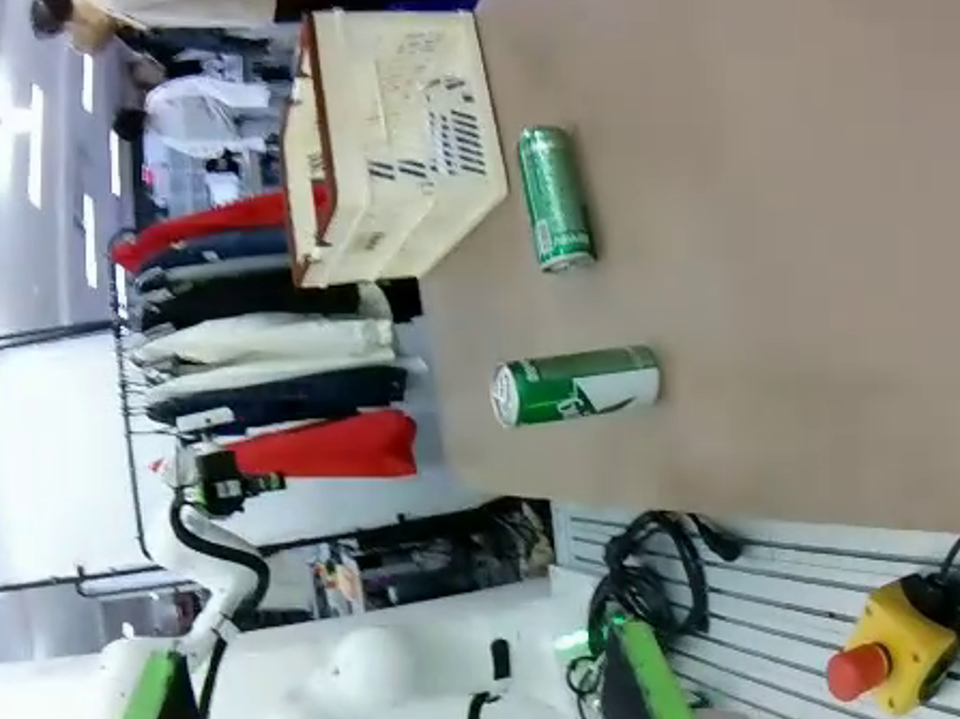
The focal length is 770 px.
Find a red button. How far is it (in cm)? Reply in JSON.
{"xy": [857, 668], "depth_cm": 46.6}
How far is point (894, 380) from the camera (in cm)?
37.0
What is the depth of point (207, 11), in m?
2.476
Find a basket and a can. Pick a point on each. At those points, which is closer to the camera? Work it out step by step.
Basket: at (389, 125), depth ≈ 81.5 cm
Can: at (568, 387), depth ≈ 58.1 cm
Comparison: 58.1 < 81.5
Answer: can
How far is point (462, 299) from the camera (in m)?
1.049
